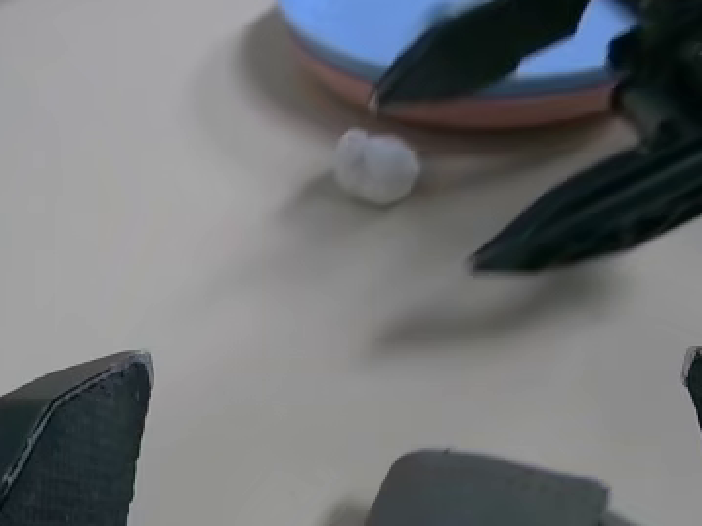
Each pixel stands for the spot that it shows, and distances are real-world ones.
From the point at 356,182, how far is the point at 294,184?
0.028 meters

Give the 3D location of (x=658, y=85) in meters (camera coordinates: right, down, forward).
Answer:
(0.085, -0.049, 0.216)

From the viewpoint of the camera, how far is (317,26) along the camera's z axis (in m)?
0.379

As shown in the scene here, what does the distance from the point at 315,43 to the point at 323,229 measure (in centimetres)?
9.0

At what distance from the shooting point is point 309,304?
0.827 feet

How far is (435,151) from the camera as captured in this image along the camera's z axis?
0.316 metres

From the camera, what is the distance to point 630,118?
0.754 ft

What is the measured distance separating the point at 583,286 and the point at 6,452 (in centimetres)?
21.1

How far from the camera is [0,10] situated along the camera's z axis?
46.0cm

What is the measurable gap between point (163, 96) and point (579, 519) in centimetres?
27.8

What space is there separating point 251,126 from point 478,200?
0.109 meters

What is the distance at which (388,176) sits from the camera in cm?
28.6

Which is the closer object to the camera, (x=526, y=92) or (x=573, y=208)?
(x=573, y=208)

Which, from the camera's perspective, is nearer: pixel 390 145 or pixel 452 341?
pixel 452 341

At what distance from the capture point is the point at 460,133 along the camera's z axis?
32.5 cm

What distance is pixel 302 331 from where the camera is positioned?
0.243m

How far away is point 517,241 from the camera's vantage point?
212 millimetres

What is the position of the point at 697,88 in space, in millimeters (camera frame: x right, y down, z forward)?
(93, -47, 210)

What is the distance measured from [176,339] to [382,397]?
0.069m

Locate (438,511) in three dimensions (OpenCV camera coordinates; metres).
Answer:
(0.019, 0.054, 0.163)
